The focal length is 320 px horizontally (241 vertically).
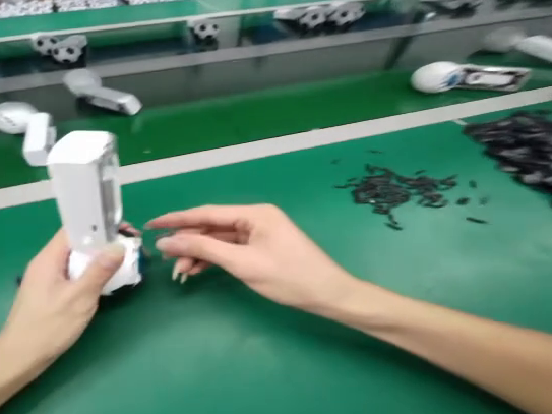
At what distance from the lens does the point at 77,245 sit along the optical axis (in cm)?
18.4

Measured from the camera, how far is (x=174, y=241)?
0.223 meters

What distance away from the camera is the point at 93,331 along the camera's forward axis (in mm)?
254

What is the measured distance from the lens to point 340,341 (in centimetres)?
28.5

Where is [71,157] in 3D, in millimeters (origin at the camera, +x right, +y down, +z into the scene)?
(-100, -30, 136)

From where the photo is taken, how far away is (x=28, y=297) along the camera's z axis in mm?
194

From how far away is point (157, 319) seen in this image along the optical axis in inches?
10.57

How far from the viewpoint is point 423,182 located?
437 mm

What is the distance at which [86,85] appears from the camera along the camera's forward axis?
1.399 ft

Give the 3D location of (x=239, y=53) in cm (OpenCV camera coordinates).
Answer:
(-8.5, -55.2, 80.0)

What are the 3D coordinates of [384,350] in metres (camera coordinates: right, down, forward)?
(0.069, 0.130, 0.284)

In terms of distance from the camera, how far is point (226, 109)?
0.513 metres
